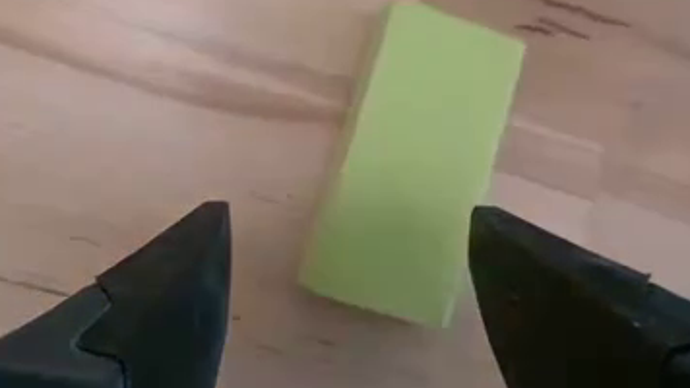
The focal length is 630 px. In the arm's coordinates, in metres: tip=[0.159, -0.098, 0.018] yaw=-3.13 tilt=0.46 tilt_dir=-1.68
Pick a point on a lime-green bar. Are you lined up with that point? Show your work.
Lime-green bar: pixel (417, 160)
Spot straight below the gripper: (347, 226)
Gap right in the picture ≈ 0.014 m
Gap up in the picture ≈ 0.013 m
Picture right, in the arm's axes = (cos(yaw), sin(yaw)) = (cos(-3.13), sin(-3.13)) = (-1.000, -0.012)
Picture up, in the arm's axes = (-sin(yaw), cos(yaw)) = (0.012, -1.000)
Move = gap right × picture right + gap up × picture up = 0.014 × (-1.000, -0.012) + 0.013 × (0.012, -1.000) = (-0.014, -0.013) m
Target = tip + move = (0.159, -0.098) + (-0.014, -0.013) = (0.145, -0.111) m
Distance to move = √((-0.014)² + (-0.013)²) = 0.019 m
Lined up (within 0.02 m)? 0.019 < 0.02, so yes
